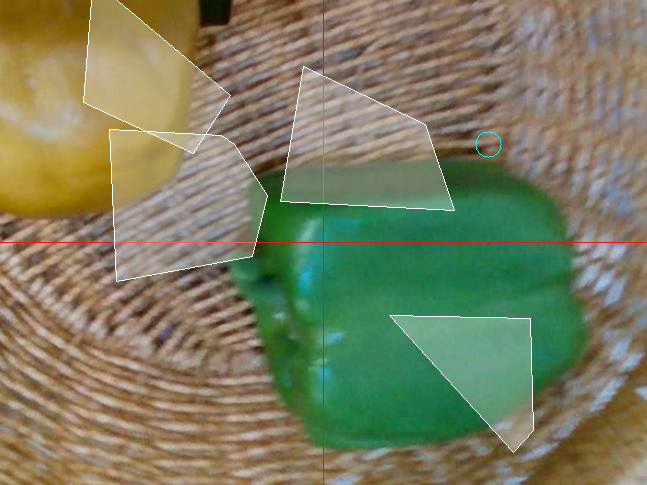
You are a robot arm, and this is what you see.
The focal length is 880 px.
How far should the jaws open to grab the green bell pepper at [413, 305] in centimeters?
7.9 centimetres

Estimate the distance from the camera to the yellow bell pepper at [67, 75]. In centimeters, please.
15.4 centimetres

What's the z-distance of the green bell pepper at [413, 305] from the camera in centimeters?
20.3 centimetres

